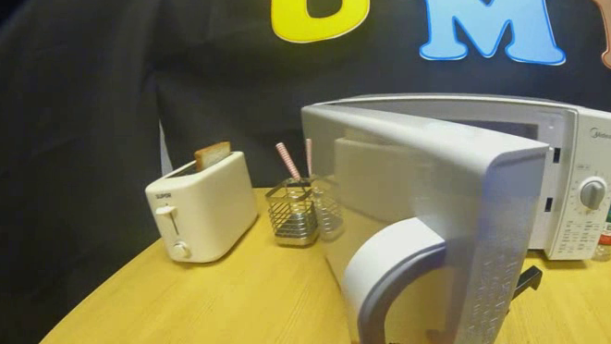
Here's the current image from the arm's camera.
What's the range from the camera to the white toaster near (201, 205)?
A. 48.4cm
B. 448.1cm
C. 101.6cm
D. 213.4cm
A.
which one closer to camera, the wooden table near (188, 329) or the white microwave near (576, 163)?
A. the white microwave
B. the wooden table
A.
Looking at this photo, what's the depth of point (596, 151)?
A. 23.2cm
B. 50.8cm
A.
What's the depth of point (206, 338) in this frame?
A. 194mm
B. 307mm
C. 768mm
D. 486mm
B.
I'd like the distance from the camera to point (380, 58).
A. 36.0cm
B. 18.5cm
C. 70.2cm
C.
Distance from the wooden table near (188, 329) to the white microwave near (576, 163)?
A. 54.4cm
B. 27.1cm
A.
